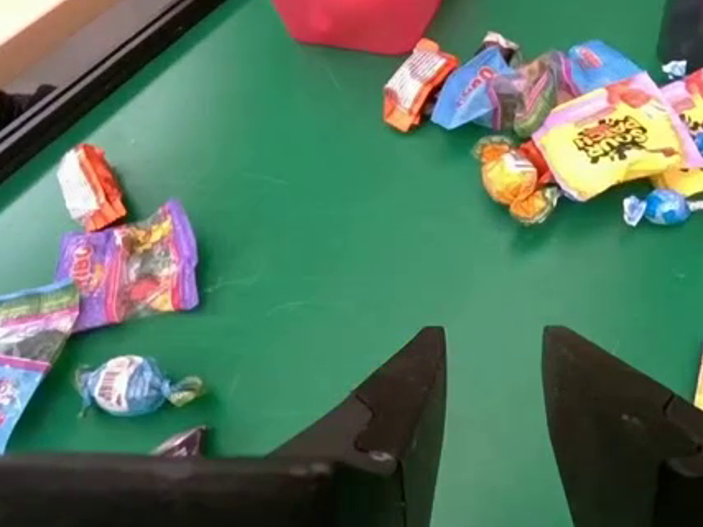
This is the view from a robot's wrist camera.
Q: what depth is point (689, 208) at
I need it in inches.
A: About 10.9 in
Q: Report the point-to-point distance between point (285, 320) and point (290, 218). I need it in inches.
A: About 2.8 in
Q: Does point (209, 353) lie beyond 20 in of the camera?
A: No
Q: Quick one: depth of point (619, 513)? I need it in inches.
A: About 2.5 in
